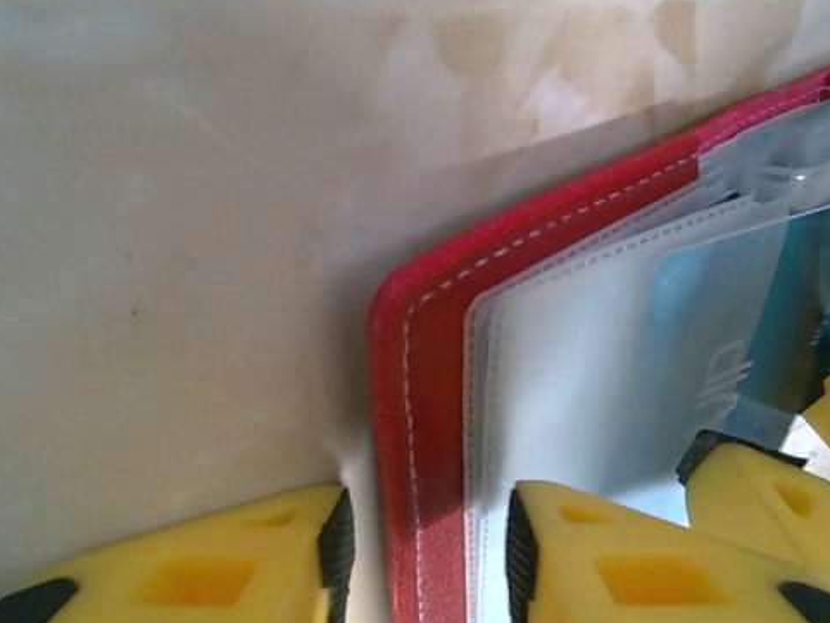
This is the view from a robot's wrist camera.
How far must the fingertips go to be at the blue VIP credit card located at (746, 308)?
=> roughly 6.6 centimeters
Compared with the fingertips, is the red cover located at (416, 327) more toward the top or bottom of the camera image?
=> top
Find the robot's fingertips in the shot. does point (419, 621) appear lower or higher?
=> lower
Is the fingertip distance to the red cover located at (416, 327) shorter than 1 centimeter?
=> no
